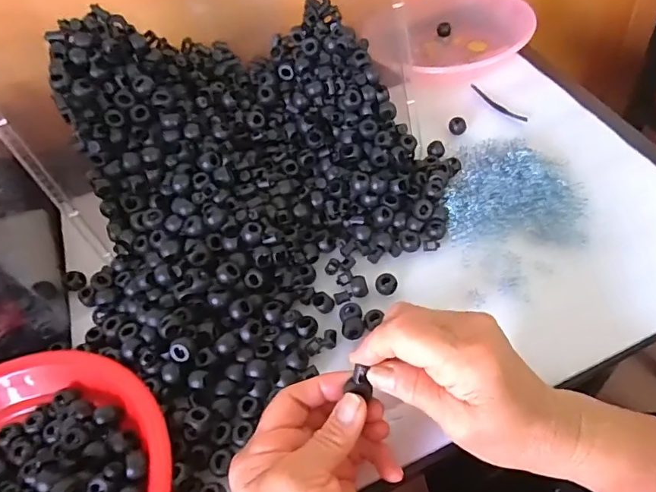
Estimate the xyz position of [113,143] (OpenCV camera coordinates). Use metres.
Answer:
(-0.174, -0.083, 0.445)

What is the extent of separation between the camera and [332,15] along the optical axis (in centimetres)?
49.2

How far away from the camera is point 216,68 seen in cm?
49.8

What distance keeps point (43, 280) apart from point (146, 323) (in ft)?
0.437

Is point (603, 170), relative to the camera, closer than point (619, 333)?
No

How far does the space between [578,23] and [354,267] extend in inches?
22.15

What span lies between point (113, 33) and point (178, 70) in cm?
5.4

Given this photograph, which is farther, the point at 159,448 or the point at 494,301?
the point at 494,301

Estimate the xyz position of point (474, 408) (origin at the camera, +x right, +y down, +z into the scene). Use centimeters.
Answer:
(7.5, 8.3, 23.4)

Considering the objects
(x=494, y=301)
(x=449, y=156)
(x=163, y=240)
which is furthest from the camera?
(x=449, y=156)

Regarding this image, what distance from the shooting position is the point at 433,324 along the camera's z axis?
25.9 centimetres

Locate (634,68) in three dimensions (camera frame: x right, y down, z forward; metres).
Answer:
(0.505, -0.292, 0.754)

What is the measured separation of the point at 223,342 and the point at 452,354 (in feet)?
0.621

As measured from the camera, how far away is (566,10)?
678mm

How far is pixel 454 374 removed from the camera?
0.239m

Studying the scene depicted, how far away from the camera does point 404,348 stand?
0.840 ft

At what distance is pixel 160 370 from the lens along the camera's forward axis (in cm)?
36.6

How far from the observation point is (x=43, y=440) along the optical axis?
366 millimetres

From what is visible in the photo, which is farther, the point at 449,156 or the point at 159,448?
the point at 449,156

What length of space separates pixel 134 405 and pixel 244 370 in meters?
0.075

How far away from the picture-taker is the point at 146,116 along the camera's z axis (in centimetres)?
44.9

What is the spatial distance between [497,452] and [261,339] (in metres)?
0.195

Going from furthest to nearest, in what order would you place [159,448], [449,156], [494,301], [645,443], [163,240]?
1. [449,156]
2. [163,240]
3. [494,301]
4. [159,448]
5. [645,443]
